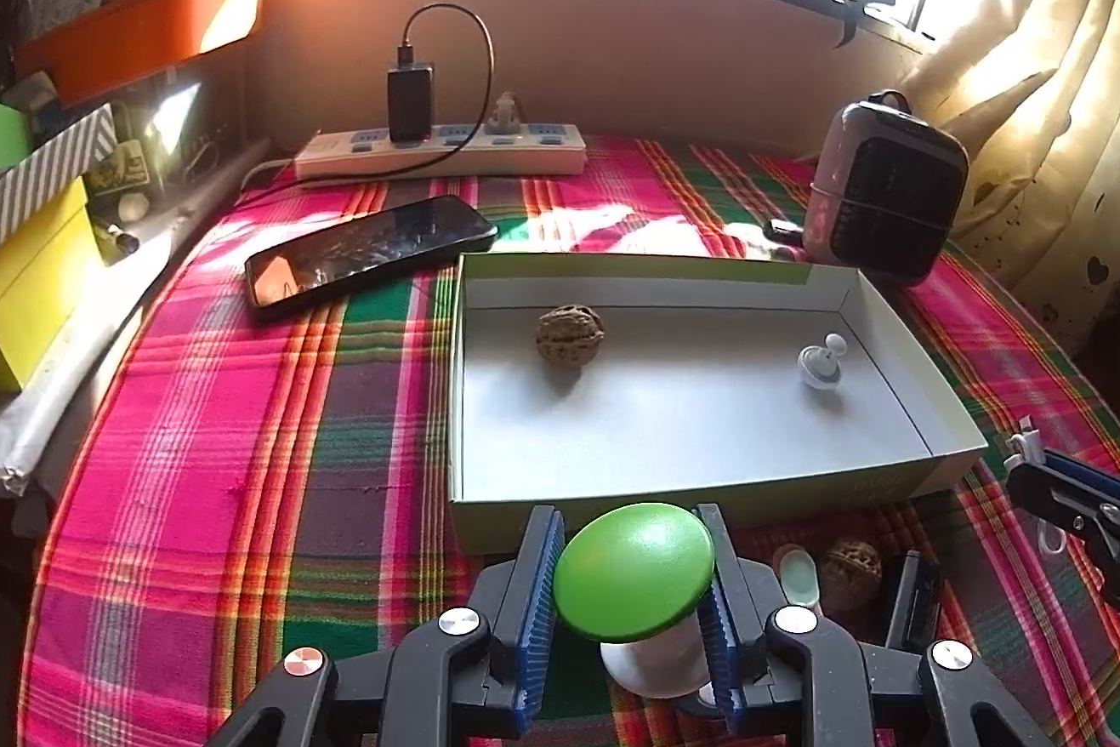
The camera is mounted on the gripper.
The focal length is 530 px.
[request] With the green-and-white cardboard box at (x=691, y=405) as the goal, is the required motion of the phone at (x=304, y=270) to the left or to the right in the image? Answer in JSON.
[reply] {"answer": "right"}
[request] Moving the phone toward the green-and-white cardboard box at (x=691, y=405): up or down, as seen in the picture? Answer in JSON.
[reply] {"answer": "down"}
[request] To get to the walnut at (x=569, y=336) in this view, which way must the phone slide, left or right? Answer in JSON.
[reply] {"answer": "right"}
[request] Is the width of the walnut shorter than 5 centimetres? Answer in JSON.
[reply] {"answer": true}
